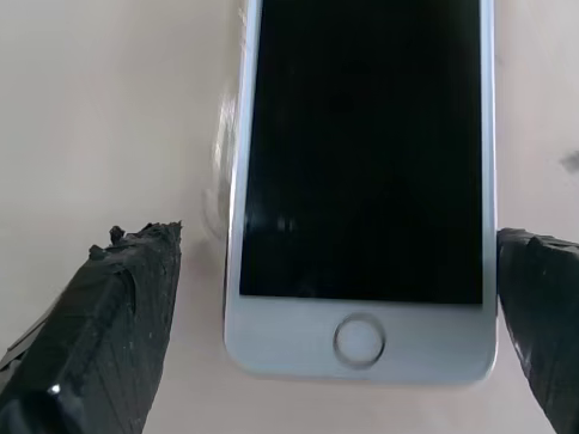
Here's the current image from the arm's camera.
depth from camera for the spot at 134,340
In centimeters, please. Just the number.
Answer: 7.1
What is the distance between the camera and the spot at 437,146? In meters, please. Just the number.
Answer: 0.102
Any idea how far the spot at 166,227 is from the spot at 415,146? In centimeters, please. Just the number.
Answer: 5.6
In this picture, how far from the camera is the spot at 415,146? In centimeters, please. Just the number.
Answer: 10.2
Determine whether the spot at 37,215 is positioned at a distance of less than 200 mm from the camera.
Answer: yes
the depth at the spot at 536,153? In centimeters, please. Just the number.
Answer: 11.5
